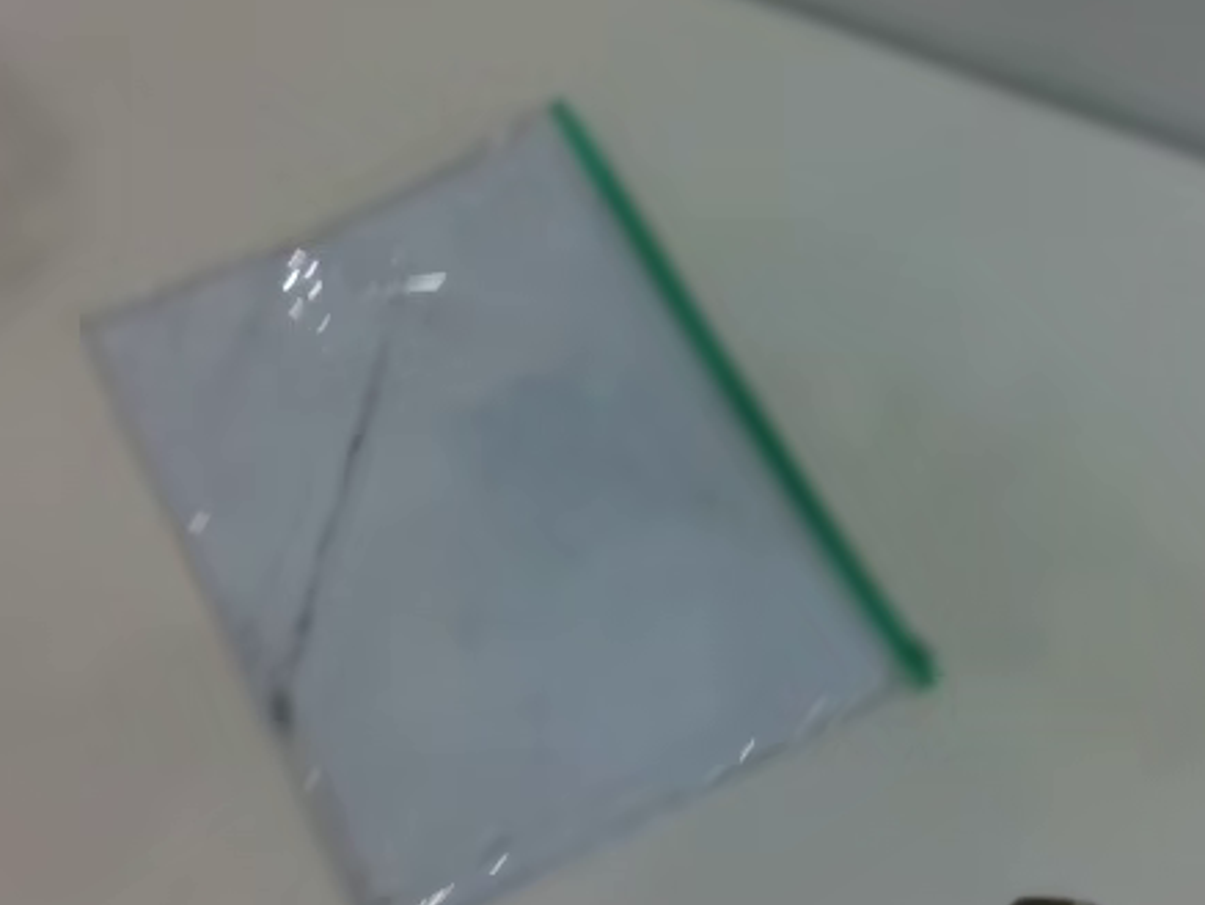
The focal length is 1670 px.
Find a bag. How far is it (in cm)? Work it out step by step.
Location: (496, 518)
Endpoints: (228, 641), (743, 385)
Span in the image = √((743 − 228)² + (641 − 385)²) = 575 px
Actual span ≈ 23.2 cm
Distance from the camera = focal length × actual span ÷ span in the image = 1670 × 23.2 ÷ 575 = 67.4 cm
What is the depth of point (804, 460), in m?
0.70
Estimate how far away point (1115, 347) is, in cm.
73.1
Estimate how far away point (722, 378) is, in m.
0.71
